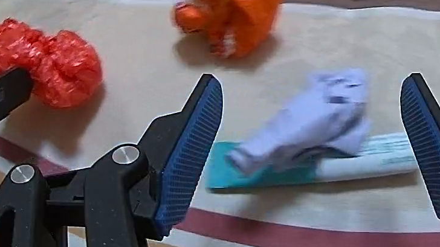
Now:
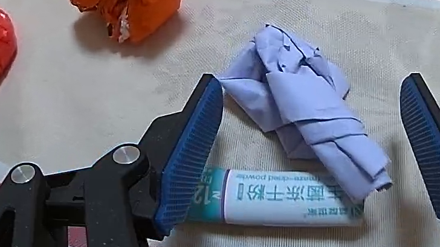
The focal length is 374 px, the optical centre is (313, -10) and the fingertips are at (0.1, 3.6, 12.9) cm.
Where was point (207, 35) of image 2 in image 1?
[298, 50]
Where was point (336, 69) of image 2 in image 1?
[402, 73]
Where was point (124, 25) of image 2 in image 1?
[230, 43]
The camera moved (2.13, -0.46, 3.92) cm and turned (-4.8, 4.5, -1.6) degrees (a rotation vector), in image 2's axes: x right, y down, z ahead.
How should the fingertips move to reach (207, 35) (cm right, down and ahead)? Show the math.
In image 1: (298, 50)
Lens distortion: small
Corrected for the turn = (298, 50) rotated by (4.8, -4.5, 1.6) degrees = (267, 18)
Disparity in x = 267 − 207 = 60 px
Pixels from centre = 267 − 313 = -46 px
Depth = (focal length × move right − pixels from centre × move ahead) ÷ disparity = (374 × 2.13 − (-46) × 3.92) ÷ 60 = (796.62 − (-180.32)) ÷ 60 = 976.94 ÷ 60 = 16.3 cm
Right of the camera ≈ -4.8 cm
Down from the camera ≈ 2.1 cm
From the fingertips = (right, down, depth) − fingertips = (-4.8, 2.1, 16.3) − (0.1, 3.6, 12.9) = (-4.9, -1.5, 3.4) cm
Between the fingers? no
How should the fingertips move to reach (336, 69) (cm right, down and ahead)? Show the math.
In image 1: (402, 73)
Lens distortion: too large to triangulate
Depth by eye ≈ 13.5 cm
Right of the camera = (x − centre x) × depth ÷ focal length = (336 − 313) × 13.5 ÷ 374 = 0.8 cm
Down from the camera = (y − centre y) × depth ÷ focal length = (69 − (-10)) × 13.5 ÷ 374 = 2.9 cm
From the fingertips = (right, down, depth) − fingertips = (0.8, 2.9, 13.5) − (0.1, 3.6, 12.9) = (0.7, -0.7, 0.6) cm
Between the fingers? maybe
